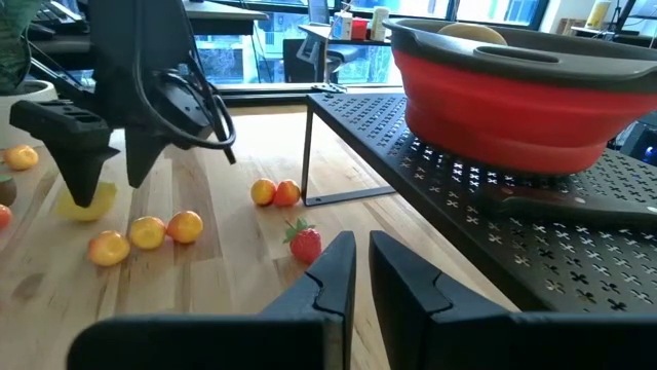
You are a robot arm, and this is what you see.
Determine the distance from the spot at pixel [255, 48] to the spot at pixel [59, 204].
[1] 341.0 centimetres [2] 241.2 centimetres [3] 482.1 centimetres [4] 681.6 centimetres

1

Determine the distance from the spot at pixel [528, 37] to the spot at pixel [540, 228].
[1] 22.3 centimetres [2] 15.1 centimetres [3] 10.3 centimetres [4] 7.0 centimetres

1

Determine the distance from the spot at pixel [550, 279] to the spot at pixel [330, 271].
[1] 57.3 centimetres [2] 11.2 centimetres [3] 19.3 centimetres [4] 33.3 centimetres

2

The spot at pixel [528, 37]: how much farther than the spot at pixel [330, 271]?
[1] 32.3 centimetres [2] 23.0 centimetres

2

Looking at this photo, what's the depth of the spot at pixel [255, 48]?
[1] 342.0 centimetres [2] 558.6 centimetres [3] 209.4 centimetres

1

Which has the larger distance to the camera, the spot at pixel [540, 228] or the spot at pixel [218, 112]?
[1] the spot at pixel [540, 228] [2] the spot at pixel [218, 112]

2

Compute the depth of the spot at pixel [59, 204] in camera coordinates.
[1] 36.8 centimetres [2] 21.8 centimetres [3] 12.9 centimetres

1

